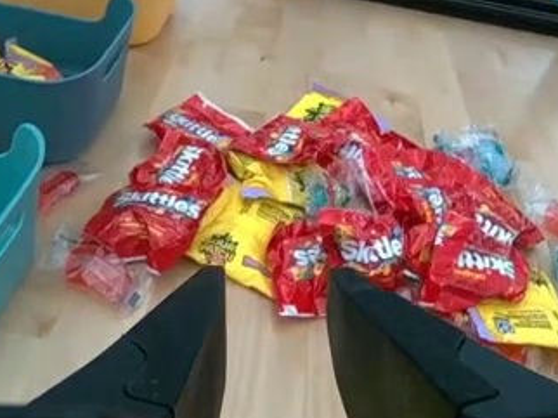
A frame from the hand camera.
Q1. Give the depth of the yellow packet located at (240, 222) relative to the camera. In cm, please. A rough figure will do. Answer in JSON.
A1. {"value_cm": 37}

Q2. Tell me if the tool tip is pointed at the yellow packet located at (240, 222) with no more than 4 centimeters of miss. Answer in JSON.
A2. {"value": false}

